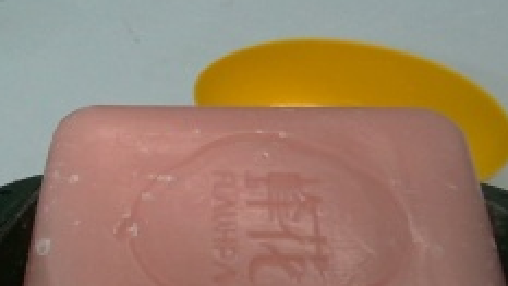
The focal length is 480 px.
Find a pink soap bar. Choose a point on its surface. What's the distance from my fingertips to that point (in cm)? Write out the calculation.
Where the fingertips would meet: at (246, 213), depth ≈ 11.2 cm
Pink soap bar: at (264, 278), depth ≈ 7.1 cm
Forward = object depth - fingertip depth = 7.1 - 11.2 = -4.1 cm
Right of the fingertips ≈ 0.0 cm
Down from the fingertips ≈ 0.7 cm
Straight-line distance = √(forward² + right² + down²) = √((-4.1)² + 0.0² + 0.7²) = 4.2 cm
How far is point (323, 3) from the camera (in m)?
0.32
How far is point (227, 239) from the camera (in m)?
0.07
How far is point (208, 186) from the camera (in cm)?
7.8
